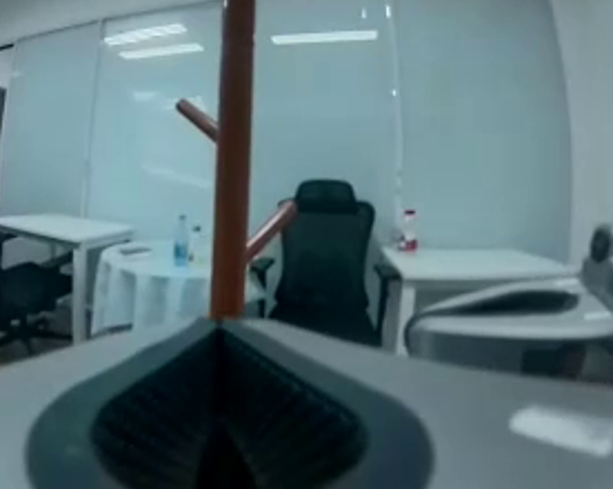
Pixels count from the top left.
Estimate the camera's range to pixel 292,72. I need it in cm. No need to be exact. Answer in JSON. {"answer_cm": 196}
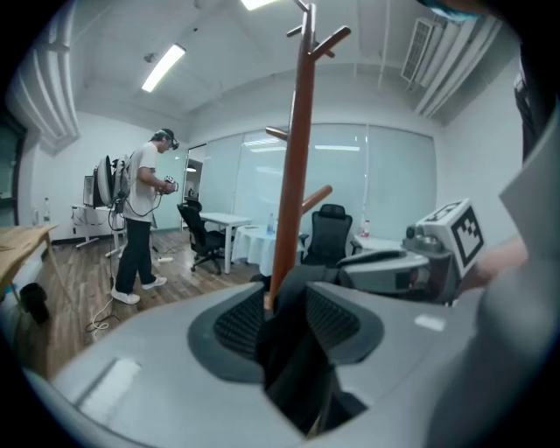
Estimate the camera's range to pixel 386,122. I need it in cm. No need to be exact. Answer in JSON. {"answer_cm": 143}
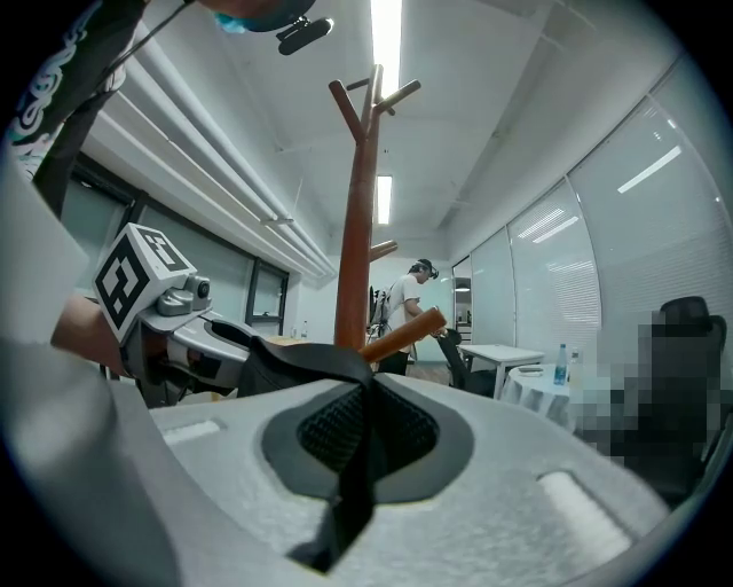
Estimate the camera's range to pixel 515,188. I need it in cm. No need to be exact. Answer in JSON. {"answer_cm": 170}
